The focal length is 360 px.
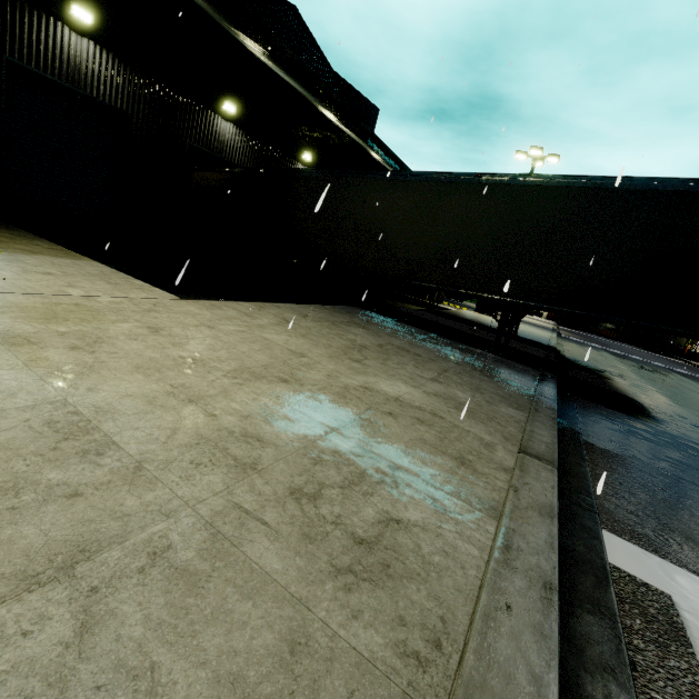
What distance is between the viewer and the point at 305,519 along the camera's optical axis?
1790 mm

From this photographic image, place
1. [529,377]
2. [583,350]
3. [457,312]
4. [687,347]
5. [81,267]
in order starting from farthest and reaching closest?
[687,347], [583,350], [457,312], [529,377], [81,267]

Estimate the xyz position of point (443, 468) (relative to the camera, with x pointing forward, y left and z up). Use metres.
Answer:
(2.65, -0.70, -0.88)

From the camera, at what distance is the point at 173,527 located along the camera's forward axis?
1546 mm

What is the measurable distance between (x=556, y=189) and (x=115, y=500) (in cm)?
908

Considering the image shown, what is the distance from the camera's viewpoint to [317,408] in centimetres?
306

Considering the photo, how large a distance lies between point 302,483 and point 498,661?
45.7 inches

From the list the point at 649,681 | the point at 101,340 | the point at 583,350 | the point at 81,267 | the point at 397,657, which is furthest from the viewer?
the point at 583,350

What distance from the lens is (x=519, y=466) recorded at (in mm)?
2962

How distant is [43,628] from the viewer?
1085 mm

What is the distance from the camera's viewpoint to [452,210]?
8.67 metres

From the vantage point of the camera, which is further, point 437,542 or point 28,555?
point 437,542

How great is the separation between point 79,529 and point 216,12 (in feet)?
41.2

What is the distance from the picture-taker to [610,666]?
1677 millimetres

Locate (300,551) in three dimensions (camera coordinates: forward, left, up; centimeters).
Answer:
(160, 22, -90)

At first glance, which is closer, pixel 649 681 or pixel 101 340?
pixel 649 681

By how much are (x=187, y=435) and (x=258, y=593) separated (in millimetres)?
1144

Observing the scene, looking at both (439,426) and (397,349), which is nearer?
(439,426)

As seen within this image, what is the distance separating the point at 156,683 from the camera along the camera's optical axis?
1.03 meters

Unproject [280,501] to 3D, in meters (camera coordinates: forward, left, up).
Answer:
(1.86, 0.36, -0.80)

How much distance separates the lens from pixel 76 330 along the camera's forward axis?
329cm

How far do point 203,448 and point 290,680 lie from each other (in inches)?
50.9

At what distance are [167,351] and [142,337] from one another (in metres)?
0.42
